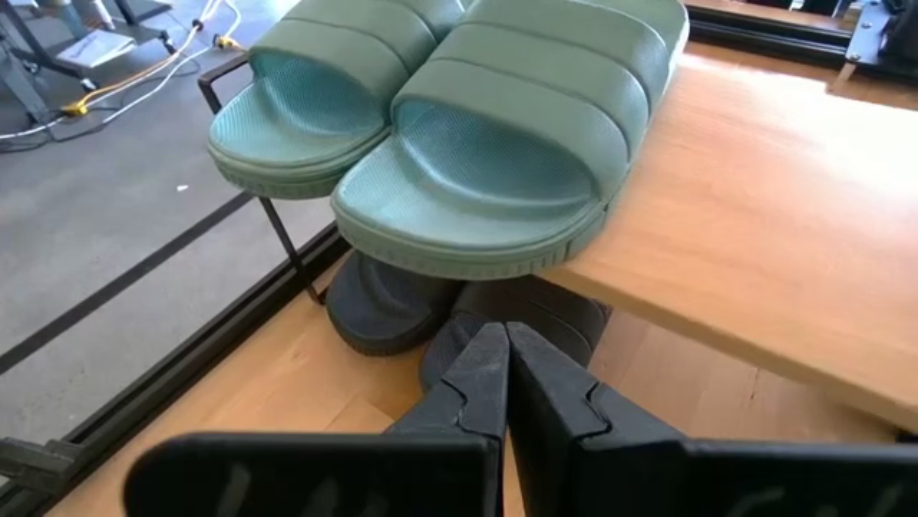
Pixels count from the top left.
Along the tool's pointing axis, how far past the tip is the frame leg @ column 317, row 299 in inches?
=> Around 9.3 in
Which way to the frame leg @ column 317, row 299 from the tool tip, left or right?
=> Left
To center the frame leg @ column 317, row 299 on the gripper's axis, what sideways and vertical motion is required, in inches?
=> Left 4.9 in; down 3.8 in
